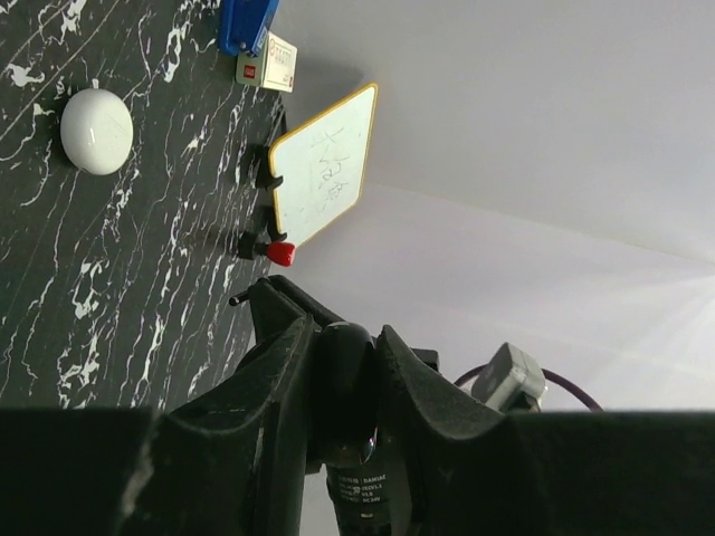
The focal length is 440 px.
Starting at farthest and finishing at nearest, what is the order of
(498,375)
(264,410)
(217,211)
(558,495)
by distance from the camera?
1. (217,211)
2. (498,375)
3. (264,410)
4. (558,495)

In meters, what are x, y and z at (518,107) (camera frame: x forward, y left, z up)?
(0.635, -0.248, 0.238)

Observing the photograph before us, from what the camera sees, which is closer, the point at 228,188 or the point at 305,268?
the point at 228,188

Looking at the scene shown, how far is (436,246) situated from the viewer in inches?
36.30

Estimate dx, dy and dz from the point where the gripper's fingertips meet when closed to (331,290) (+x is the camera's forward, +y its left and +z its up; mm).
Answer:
(738, 35, -22)

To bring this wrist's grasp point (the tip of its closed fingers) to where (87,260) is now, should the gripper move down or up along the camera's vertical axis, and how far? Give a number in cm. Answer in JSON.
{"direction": "up", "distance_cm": 2.6}

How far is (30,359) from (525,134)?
0.692 metres

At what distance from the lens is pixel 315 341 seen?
4.63 inches

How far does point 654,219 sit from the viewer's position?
0.828 meters

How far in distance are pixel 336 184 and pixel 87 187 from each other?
1.760 feet

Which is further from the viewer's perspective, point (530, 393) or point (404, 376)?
point (530, 393)

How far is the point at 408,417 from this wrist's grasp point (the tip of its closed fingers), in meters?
0.116

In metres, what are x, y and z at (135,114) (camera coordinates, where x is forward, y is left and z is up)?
(0.310, 0.153, 0.112)

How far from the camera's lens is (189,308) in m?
0.492

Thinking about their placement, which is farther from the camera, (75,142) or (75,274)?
(75,274)

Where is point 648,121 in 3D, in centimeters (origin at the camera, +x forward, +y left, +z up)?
(59.7, -41.3, 20.7)

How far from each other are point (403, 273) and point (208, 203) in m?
0.505

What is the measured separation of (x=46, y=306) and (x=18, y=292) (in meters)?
0.027

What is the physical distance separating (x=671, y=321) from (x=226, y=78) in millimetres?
952

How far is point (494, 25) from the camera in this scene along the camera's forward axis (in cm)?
51.2

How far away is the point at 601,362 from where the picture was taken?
2.819 feet

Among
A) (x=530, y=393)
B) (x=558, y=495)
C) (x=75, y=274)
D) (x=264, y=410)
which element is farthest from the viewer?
(x=75, y=274)

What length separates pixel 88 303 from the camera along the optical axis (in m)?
0.306

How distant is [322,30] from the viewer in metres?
0.582

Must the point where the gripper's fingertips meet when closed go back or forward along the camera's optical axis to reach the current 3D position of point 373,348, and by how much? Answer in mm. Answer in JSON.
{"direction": "back", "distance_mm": 30}

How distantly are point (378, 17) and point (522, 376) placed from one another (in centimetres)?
48.3

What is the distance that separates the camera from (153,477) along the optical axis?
0.104 feet
